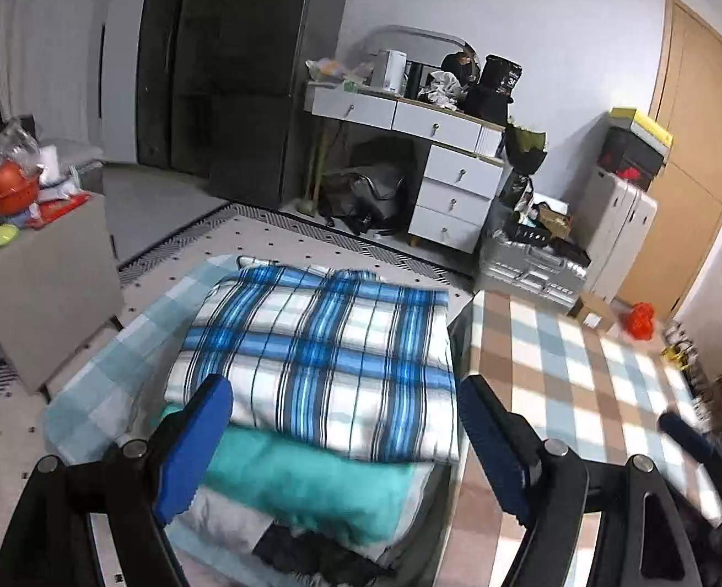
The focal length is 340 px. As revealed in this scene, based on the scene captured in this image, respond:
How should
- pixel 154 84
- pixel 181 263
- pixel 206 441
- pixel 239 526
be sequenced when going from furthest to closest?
1. pixel 154 84
2. pixel 181 263
3. pixel 239 526
4. pixel 206 441

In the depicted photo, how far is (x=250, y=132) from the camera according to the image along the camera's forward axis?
4.941 feet

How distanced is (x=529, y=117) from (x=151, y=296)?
73.92 inches

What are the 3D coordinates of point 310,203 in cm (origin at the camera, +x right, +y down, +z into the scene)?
(-26.2, -46.6, 171.3)

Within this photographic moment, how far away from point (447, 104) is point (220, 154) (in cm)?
119.4

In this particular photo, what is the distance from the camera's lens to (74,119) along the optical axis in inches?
64.89

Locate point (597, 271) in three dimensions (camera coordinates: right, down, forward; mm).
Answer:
(1045, -89, 1244)

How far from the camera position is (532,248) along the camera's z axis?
113.3 centimetres

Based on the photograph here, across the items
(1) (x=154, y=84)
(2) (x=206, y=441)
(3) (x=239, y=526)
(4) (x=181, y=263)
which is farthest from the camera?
(1) (x=154, y=84)

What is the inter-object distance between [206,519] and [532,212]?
4.628ft

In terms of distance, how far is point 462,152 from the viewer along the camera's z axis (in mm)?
1267

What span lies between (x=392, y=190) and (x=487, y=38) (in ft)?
3.28

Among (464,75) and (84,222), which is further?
(464,75)

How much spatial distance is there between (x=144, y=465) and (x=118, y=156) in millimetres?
2860

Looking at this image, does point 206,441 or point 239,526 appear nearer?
point 206,441

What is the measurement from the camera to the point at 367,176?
1.54 metres

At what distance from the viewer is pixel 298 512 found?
234 millimetres

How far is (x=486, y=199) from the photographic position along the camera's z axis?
1.32m

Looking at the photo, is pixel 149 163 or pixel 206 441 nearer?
pixel 206 441

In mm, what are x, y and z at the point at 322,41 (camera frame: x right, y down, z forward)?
(-179, -1285, 1392)

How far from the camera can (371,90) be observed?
48.31 inches

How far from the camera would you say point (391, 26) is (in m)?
1.37

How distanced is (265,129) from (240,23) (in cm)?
61.9
